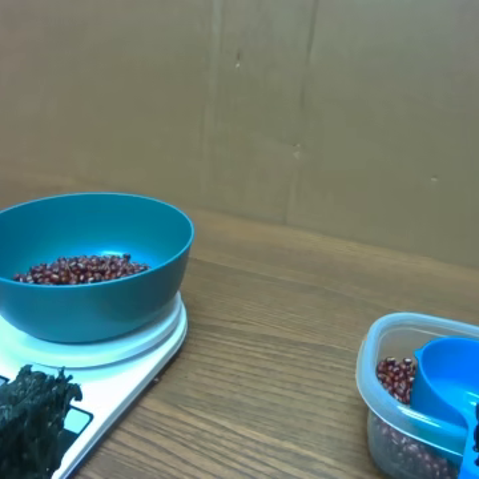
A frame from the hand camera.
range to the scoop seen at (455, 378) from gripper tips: 26.2cm
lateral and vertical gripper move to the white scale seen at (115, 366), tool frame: left: 12.2cm, then down: 14.8cm
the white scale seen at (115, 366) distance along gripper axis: 17.8cm
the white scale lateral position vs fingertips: left: 12.2cm
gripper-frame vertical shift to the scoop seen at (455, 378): down: 15.2cm
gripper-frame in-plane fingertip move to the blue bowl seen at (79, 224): left: 19.1cm, then down: 8.7cm
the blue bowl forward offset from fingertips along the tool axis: 30.4cm
